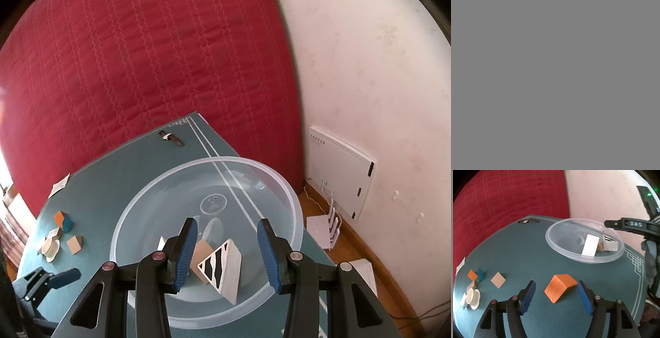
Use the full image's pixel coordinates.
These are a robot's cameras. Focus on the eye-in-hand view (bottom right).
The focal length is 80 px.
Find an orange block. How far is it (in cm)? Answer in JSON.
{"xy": [560, 288], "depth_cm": 11.1}
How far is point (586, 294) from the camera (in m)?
0.08
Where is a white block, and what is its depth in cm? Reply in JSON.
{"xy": [590, 245], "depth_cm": 16.8}
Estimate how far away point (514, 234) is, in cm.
32.0
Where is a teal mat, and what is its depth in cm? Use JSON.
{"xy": [530, 250], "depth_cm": 21.9}
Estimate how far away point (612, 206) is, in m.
0.45
